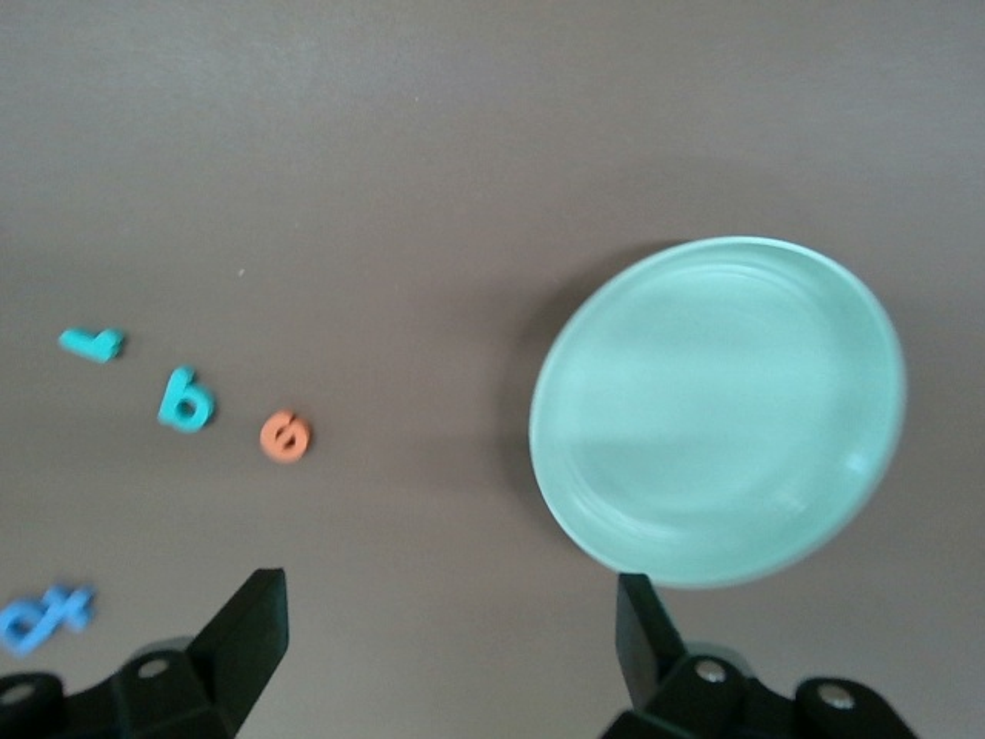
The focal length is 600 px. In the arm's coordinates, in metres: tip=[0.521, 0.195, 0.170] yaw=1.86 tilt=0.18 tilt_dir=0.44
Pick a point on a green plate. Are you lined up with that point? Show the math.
Green plate: at (717, 408)
Spot straight below the gripper: (464, 390)
Offset right in the image: about 0.141 m
Offset up in the image: about -0.013 m
Image right, in the arm's axes = (cos(yaw), sin(yaw)) = (cos(1.86), sin(1.86)) = (-0.285, 0.958)
Image up, in the arm's axes = (-sin(yaw), cos(yaw)) = (-0.958, -0.285)
Move = offset right * image right + offset up * image up = 0.141 * (-0.285, 0.958) + (-0.013) * (-0.958, -0.285) = (-0.028, 0.139) m
Goal = tip + move = (0.521, 0.195) + (-0.028, 0.139) = (0.493, 0.334) m
Length of the move = sqrt((-0.028)^2 + 0.139^2) = 0.142 m
Lined up (within 0.02 m)? 0.142 >= 0.02, so no
